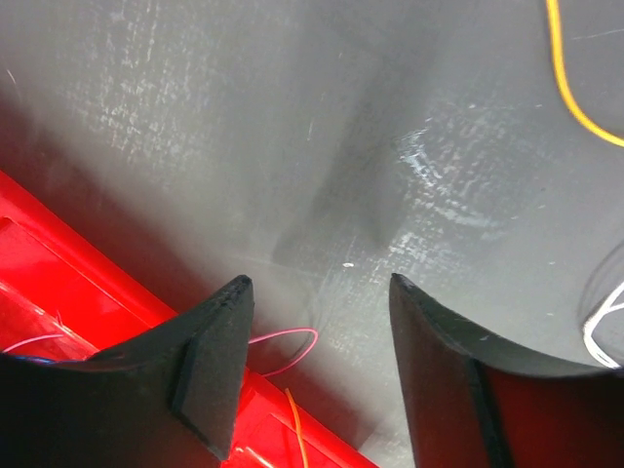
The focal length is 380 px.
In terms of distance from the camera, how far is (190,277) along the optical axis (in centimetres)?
17.3

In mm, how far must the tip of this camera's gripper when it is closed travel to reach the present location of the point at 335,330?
45

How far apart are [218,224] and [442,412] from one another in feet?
0.369

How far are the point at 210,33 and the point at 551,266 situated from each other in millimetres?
164

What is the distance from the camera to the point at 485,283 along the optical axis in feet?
0.553

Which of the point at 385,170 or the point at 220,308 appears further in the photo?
the point at 385,170

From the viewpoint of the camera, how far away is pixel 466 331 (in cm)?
8.8

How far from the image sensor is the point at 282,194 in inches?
6.01

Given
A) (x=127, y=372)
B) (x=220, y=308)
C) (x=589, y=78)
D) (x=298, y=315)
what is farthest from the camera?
(x=298, y=315)

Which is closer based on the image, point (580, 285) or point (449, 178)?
point (449, 178)

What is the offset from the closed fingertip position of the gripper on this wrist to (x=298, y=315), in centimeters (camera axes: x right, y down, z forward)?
(-1.0, 1.9, 3.2)

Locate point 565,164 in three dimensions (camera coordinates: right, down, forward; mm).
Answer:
(94, -27, 142)

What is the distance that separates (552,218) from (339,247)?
0.286 ft

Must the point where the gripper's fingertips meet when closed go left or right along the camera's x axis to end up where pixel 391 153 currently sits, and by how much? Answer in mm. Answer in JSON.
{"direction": "right", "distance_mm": 27}

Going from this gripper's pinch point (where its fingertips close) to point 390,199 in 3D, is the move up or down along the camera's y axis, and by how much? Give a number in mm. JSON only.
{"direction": "up", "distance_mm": 33}

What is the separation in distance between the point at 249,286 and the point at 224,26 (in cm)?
8.9

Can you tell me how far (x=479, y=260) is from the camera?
0.536 ft

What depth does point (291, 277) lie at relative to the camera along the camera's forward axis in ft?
0.561

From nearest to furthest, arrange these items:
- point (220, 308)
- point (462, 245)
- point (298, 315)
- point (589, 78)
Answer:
point (220, 308), point (589, 78), point (462, 245), point (298, 315)

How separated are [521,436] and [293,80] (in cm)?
12.0

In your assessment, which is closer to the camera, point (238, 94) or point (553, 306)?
point (238, 94)

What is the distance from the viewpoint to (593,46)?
0.406ft

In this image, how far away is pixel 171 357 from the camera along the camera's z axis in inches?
2.83

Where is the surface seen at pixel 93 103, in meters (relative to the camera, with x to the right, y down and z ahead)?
(-0.082, -0.048, 0.138)

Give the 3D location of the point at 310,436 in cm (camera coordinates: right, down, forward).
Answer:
(-0.3, 9.1, 17.0)

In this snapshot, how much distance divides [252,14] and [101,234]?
0.110 m

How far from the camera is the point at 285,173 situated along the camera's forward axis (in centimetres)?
14.8
